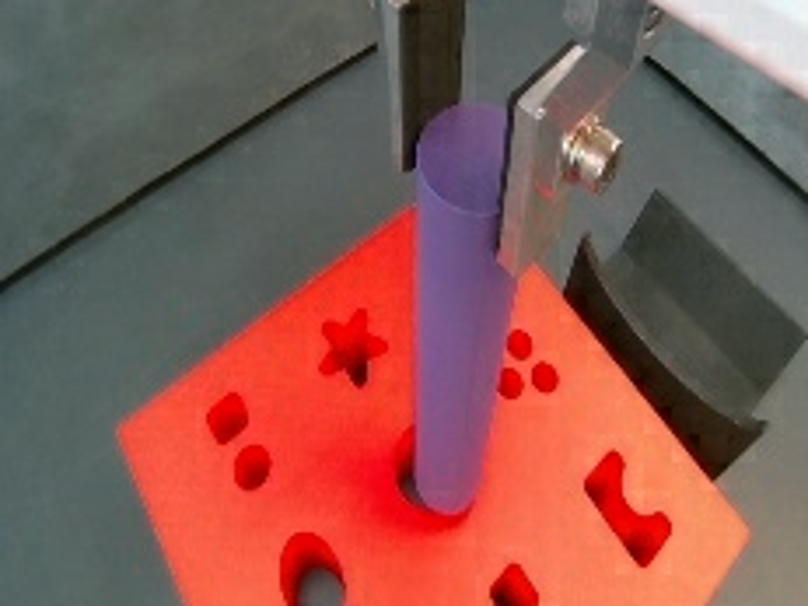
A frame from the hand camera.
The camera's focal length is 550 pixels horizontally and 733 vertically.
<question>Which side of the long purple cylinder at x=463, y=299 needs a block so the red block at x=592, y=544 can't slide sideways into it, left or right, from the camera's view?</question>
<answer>right</answer>
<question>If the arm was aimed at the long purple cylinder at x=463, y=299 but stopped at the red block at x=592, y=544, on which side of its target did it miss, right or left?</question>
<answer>right</answer>
